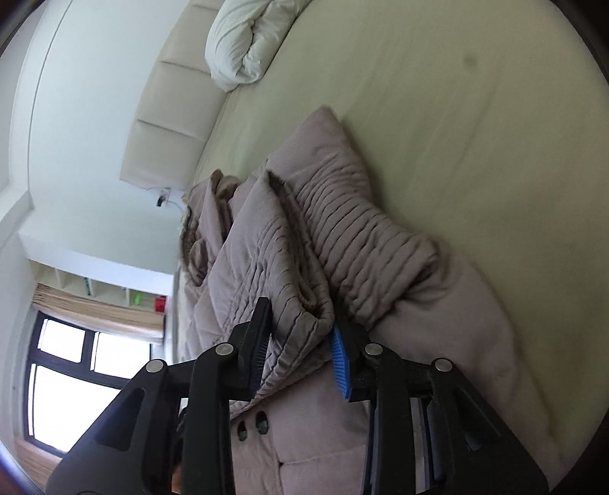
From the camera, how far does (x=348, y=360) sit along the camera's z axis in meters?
0.074

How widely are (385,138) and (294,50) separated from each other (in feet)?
1.423

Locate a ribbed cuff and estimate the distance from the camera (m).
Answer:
(293,335), 0.098 m

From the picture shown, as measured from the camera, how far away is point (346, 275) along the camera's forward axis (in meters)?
0.110

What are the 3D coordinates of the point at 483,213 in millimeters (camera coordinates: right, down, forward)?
(83, -15, 82)

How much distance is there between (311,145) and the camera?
16.2 cm

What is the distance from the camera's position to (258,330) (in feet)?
0.295

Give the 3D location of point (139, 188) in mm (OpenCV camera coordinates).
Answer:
(-1305, -481, 1559)

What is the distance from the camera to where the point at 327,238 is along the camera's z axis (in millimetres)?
123

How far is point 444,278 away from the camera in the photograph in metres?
0.085

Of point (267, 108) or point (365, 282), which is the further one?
point (267, 108)

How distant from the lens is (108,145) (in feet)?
4.058

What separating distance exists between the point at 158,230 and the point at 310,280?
2170mm

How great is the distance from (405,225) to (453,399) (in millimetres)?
95

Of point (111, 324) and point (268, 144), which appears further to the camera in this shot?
point (111, 324)

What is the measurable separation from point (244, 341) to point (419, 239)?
8.4cm

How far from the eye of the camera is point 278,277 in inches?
4.42

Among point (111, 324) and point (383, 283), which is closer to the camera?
point (383, 283)
